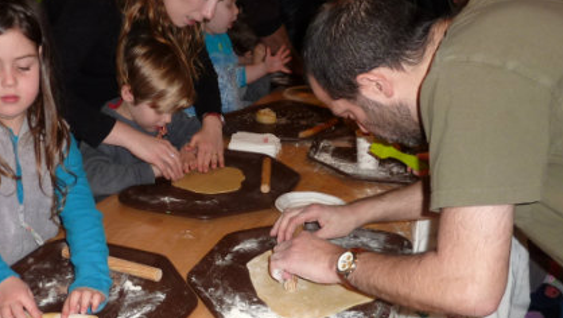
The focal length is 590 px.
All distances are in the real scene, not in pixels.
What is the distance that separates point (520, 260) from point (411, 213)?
0.41 meters

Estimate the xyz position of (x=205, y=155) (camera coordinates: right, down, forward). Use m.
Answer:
(-0.27, -0.01, 2.08)

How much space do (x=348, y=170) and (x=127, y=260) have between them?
3.10 feet

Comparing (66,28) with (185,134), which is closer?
(66,28)

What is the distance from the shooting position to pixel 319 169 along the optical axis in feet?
6.99

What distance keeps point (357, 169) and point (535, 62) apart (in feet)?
3.84

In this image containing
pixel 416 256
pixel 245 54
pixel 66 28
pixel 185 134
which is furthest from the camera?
pixel 245 54

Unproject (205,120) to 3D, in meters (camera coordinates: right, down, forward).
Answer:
(-0.31, -0.15, 2.37)

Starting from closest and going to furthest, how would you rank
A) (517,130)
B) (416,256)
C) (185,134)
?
(517,130) → (416,256) → (185,134)

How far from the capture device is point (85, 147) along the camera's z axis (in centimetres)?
203

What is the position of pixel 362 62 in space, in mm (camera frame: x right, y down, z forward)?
(158, -187, 1164)

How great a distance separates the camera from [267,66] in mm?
3212

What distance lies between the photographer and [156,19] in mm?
2105

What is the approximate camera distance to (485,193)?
0.94 m

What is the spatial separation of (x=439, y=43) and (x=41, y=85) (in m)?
1.07

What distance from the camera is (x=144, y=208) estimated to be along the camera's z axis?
174 centimetres

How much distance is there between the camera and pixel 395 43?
1153 mm

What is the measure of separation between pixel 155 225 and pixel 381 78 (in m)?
0.82

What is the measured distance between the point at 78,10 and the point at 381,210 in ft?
3.95

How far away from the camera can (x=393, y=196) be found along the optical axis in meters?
1.66

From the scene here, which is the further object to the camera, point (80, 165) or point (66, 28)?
point (66, 28)

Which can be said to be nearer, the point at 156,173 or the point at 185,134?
the point at 156,173

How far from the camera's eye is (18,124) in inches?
62.6
